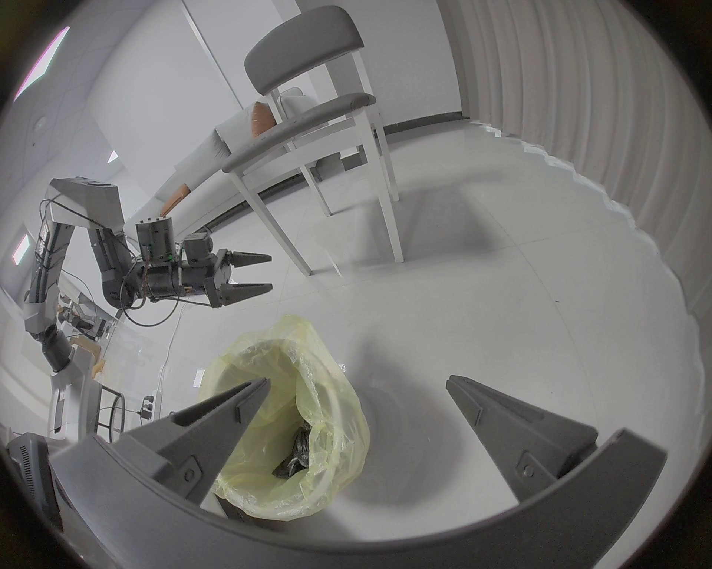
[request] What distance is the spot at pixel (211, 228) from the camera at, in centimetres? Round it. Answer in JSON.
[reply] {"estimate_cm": 163}
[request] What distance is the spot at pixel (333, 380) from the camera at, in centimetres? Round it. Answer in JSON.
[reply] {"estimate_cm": 16}
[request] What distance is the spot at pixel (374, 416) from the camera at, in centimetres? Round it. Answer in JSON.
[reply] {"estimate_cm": 35}
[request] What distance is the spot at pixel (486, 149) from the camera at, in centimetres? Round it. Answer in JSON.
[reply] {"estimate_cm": 87}
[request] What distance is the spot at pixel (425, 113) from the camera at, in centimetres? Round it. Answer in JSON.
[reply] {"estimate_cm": 142}
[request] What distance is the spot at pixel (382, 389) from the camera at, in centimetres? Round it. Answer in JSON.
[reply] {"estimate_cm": 38}
